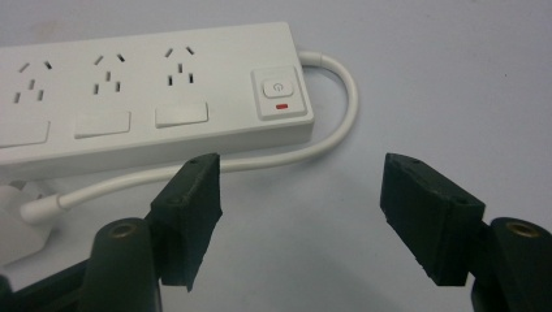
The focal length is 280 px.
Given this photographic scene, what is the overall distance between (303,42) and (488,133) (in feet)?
0.491

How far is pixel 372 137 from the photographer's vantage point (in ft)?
0.626

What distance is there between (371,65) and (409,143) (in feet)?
0.229

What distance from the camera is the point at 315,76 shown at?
21.2cm

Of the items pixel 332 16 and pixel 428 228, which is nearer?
pixel 428 228

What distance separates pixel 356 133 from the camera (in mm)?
192

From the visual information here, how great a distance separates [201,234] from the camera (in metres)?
0.081

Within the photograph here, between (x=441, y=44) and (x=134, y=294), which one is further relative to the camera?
(x=441, y=44)

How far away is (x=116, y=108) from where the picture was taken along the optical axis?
0.545 feet

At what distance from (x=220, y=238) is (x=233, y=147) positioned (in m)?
0.054

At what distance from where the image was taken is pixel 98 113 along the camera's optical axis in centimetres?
16.4

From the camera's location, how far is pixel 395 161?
0.094 metres

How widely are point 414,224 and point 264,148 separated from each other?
114 millimetres

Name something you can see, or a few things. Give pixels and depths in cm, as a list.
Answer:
- power strip (150, 98): 17.0 cm

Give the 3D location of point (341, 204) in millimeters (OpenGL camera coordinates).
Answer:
(40, -30, -171)

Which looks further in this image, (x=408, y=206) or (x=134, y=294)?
(x=408, y=206)

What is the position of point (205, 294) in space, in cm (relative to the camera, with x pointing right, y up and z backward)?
(-3.7, -7.4, -14.9)

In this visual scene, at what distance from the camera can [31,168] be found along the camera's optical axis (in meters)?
0.159
